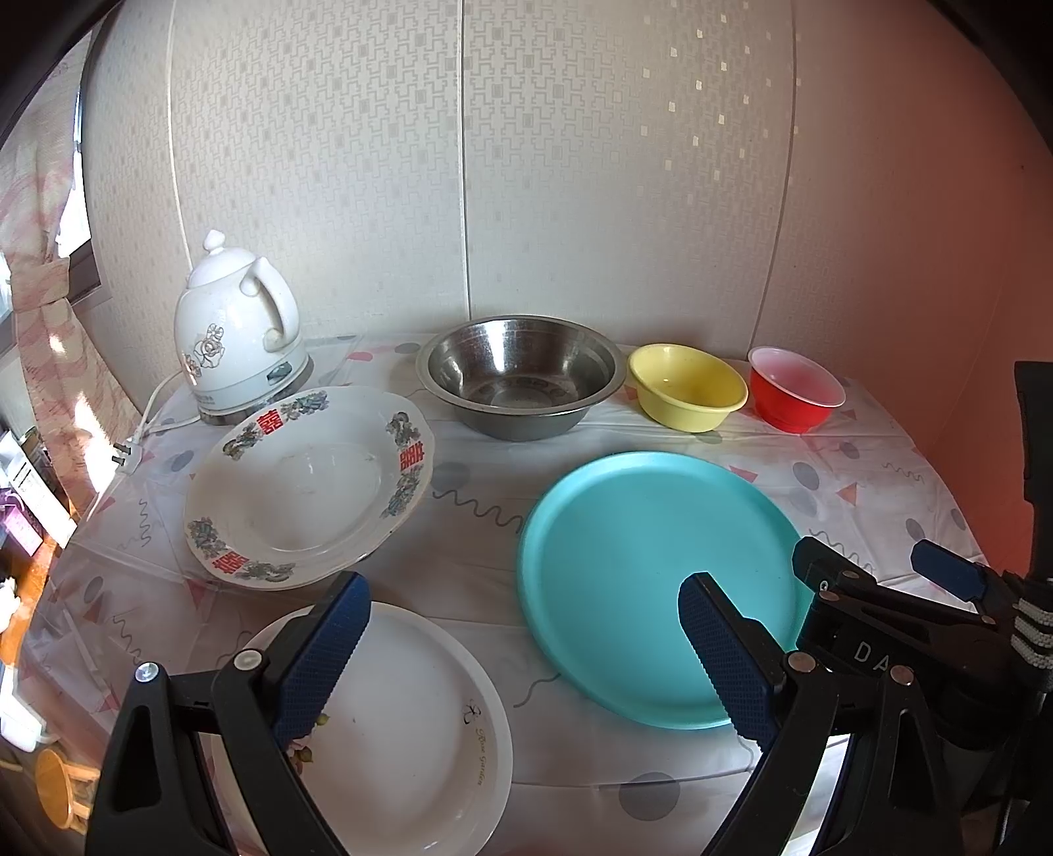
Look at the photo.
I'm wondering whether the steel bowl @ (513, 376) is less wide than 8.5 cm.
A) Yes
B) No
B
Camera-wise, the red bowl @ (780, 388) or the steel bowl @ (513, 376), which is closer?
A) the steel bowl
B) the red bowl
B
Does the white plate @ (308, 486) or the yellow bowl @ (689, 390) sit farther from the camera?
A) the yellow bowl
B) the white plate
A
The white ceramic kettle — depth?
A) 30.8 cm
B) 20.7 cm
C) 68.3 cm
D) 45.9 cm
A
